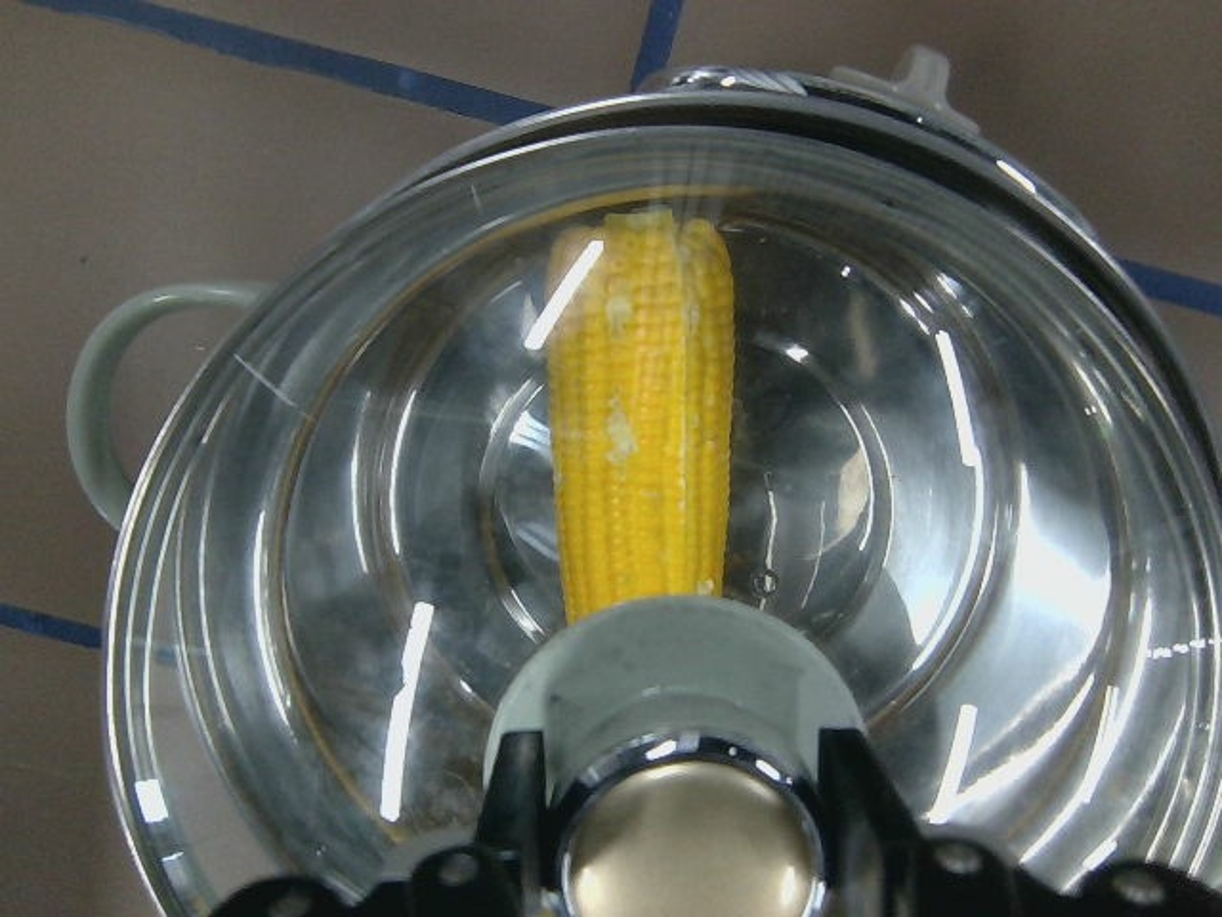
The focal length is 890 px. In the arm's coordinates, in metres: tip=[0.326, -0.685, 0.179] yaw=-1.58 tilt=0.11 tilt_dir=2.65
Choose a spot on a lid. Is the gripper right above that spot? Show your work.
Lid: at (974, 505)
Going straight down, the gripper lands at: (680, 778)
Error right in the image ≈ 0.088 m
Error up in the image ≈ 0.021 m
Image right, in the arm's axes = (cos(yaw), sin(yaw)) = (cos(-1.58), sin(-1.58)) = (-0.009, -1.000)
Image up, in the arm's axes = (-sin(yaw), cos(yaw)) = (1.000, -0.009)
Move = error right * image right + error up * image up = 0.088 * (-0.009, -1.000) + 0.021 * (1.000, -0.009) = (0.020, -0.088) m
Goal = tip + move = (0.326, -0.685) + (0.020, -0.088) = (0.346, -0.773) m
Distance to move = sqrt(0.020^2 + (-0.088)^2) = 0.090 m
Lined up (within 0.02 m)? 0.090 >= 0.02, so no
